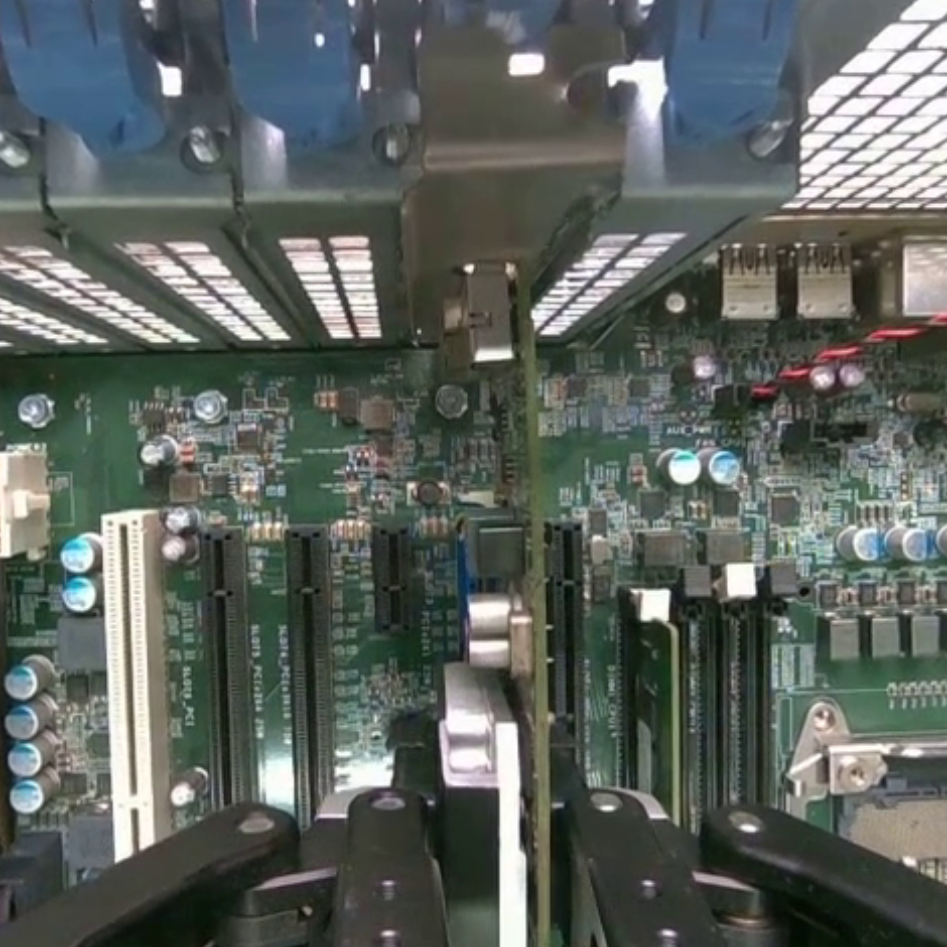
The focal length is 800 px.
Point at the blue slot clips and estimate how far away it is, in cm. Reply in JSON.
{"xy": [75, 67], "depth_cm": 7.1}
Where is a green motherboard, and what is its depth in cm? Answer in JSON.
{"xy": [317, 472], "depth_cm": 19.4}
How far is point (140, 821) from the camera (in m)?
0.183
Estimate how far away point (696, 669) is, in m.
0.197
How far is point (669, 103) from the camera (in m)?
0.083
